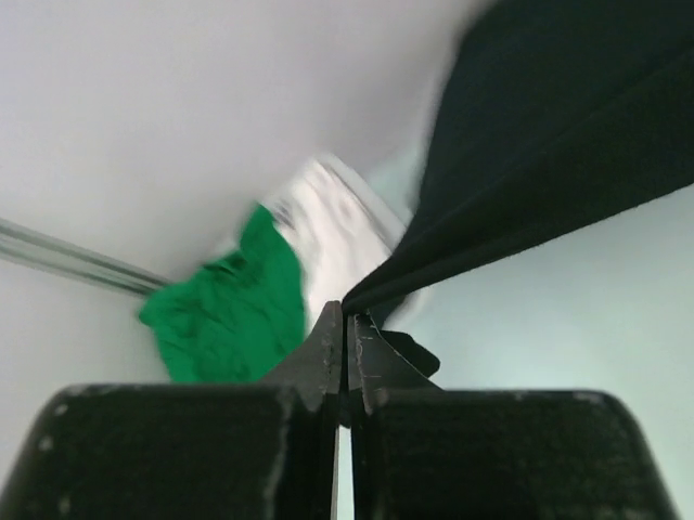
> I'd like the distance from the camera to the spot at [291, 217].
The camera is 58.0 cm from the spot at [291, 217].
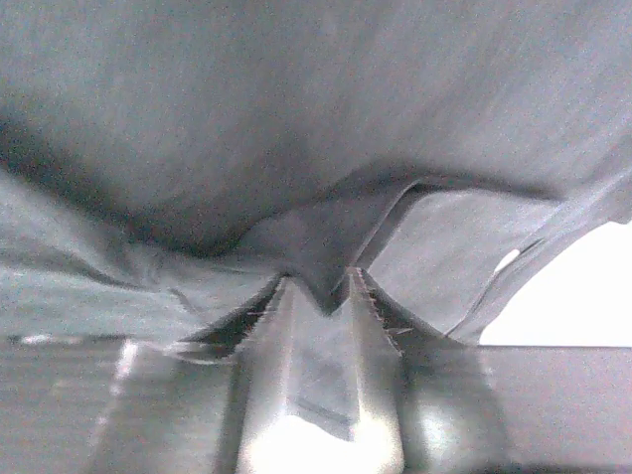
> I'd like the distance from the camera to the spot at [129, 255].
The camera is 17.3 cm from the spot at [129, 255].
